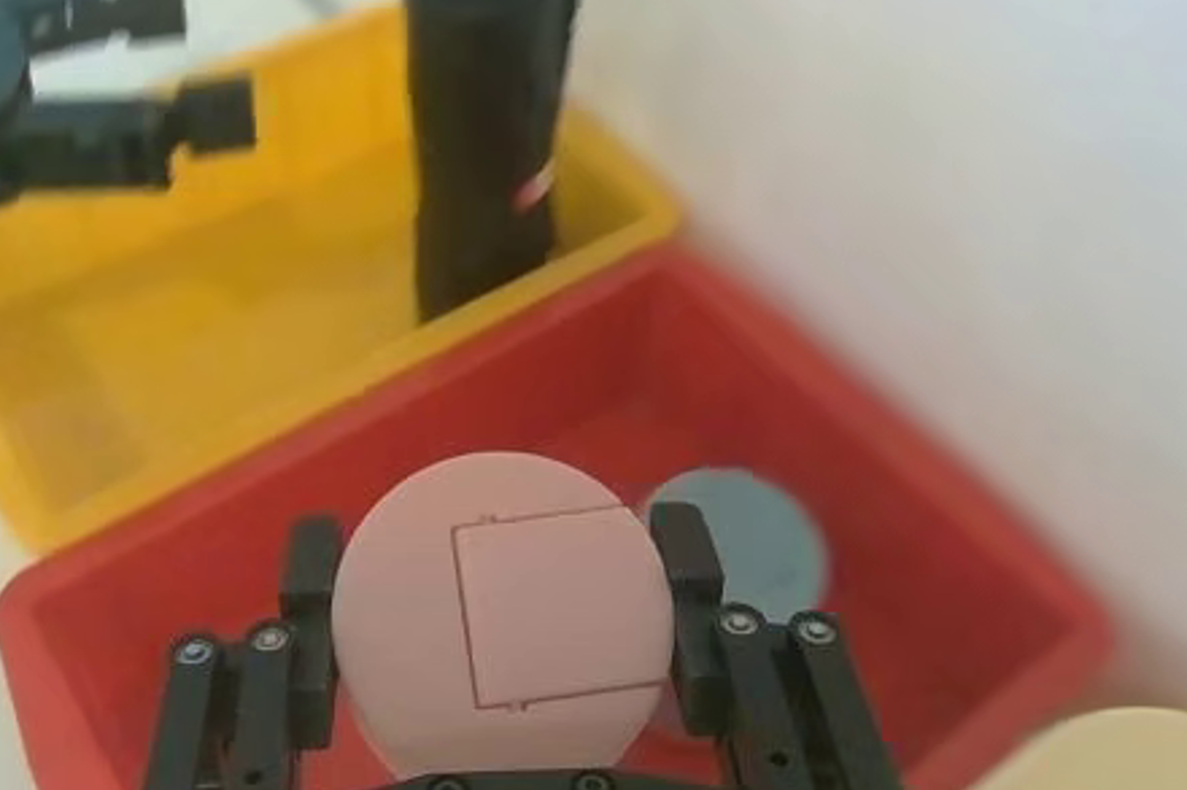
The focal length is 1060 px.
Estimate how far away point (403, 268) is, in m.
0.440
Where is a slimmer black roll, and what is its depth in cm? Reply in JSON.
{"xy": [489, 1], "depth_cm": 28.8}
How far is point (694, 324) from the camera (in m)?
0.350
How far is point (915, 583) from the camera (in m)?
0.311
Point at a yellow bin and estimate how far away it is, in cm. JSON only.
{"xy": [106, 346], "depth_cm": 41.4}
